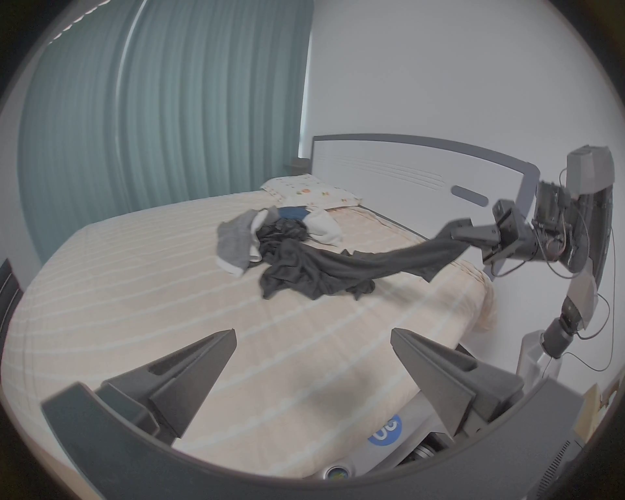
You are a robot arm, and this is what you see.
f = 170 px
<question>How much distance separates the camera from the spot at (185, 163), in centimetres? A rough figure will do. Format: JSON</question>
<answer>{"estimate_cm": 116}</answer>
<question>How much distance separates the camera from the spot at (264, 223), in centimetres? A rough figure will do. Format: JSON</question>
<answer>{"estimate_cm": 53}</answer>
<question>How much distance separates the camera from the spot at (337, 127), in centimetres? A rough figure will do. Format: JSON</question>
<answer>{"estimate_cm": 104}</answer>
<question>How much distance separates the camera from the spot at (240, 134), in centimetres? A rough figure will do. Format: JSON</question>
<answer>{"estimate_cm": 127}</answer>
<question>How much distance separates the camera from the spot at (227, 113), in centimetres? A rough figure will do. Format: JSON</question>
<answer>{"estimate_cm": 111}</answer>
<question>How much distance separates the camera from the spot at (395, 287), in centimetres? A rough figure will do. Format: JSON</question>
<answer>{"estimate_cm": 44}</answer>
